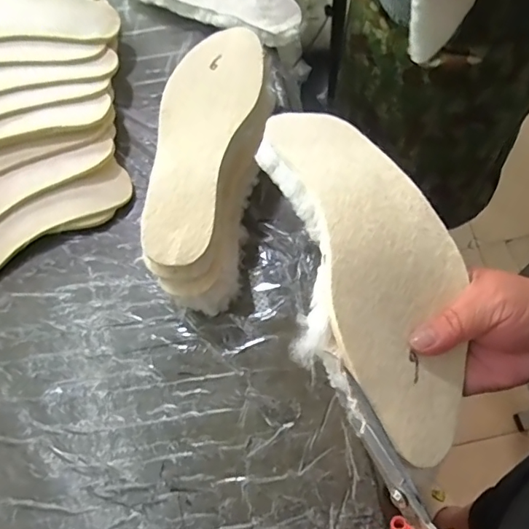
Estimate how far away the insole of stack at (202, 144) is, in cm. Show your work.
Endpoints: (247, 28), (148, 257)
True span ≈ 23.9 cm
Span in pixels = √((247 − 148)² + (257 − 28)²) = 249 px
Focal length ≈ 490 px
Depth = focal length × true span ÷ span in pixels = 490 × 23.9 ÷ 249 = 47.0 cm
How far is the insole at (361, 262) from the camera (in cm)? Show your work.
Endpoints: (287, 114), (436, 466)
True span ≈ 23.5 cm
Span in pixels = √((436 − 287)² + (466 − 114)²) = 382 px
Depth = focal length × true span ÷ span in pixels = 490 × 23.5 ÷ 382 = 30.1 cm
